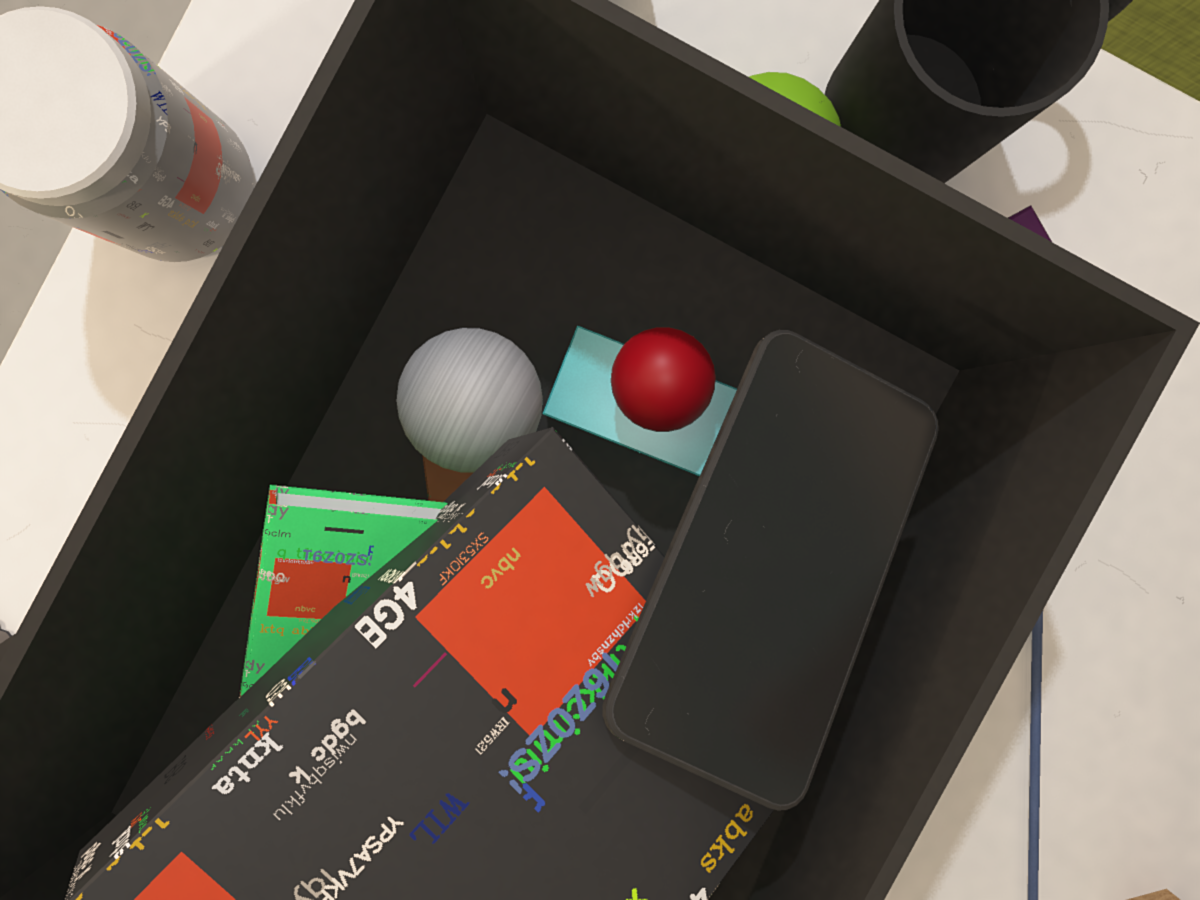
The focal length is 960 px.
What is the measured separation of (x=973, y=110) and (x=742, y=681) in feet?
0.704

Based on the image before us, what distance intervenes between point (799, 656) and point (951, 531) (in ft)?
0.306

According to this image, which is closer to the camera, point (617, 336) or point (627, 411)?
point (627, 411)

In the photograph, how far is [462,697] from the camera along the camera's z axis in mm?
279

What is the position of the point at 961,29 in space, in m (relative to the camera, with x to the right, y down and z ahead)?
(0.160, -0.186, 0.423)

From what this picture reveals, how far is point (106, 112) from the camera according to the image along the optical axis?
1.091 ft

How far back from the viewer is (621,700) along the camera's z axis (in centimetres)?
29.0

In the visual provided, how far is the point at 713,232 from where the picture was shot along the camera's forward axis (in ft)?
1.432

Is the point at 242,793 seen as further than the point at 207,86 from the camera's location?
No

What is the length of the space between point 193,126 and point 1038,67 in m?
0.337

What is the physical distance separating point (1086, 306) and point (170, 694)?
0.408m

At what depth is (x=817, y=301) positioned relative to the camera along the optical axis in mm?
444

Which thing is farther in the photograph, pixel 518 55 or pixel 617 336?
pixel 617 336

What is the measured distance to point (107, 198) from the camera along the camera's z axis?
35.0cm

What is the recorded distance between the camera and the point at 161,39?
52.42 inches

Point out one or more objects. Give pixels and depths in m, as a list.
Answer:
- ball (663, 379): 0.370 m

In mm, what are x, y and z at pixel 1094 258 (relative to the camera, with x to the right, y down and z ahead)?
(231, -90, 447)

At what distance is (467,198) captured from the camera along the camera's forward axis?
0.443 meters
